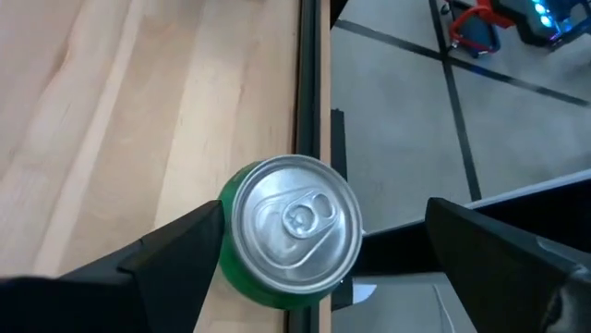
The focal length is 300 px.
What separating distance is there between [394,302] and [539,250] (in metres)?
1.233

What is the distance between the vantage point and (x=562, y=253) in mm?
66

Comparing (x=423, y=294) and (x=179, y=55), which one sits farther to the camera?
(x=423, y=294)

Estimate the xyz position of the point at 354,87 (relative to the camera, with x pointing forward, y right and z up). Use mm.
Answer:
(1469, 290, 385)

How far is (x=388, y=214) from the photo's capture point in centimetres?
128.2

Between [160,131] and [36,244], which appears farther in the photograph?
[160,131]

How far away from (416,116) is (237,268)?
1.601 m

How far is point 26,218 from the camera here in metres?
0.189

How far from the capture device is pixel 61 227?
194 millimetres

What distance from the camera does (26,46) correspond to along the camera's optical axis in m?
0.228

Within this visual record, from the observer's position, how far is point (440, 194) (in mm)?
1421

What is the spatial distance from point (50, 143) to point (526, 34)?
2.795 m

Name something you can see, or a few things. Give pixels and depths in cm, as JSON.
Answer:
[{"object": "black frame rail", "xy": [309, 102], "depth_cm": 27.8}]

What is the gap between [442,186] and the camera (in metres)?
1.444

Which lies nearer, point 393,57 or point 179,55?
point 179,55

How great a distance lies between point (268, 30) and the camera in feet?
1.033

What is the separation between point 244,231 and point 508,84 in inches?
93.09

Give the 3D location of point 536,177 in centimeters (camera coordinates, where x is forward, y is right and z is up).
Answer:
(170.8, 138.4, -5.9)
